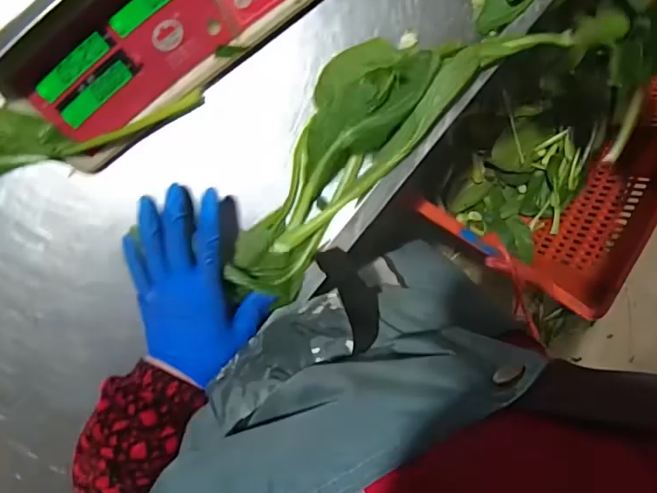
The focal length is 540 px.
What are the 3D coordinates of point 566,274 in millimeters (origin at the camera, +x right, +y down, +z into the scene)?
(361, 47, 758)

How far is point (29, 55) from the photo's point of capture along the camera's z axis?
0.332 m

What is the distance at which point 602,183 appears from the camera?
31.45 inches

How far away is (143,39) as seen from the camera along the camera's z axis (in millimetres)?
375

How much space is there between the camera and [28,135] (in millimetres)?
371

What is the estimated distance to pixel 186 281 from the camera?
1.390ft

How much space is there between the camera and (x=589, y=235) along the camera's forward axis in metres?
0.775

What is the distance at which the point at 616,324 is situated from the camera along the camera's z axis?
4.418ft

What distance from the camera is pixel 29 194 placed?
43.3 centimetres

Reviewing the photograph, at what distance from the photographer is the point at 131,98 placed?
39.8 centimetres

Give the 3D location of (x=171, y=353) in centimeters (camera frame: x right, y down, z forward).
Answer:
(-13.2, 8.9, 42.8)
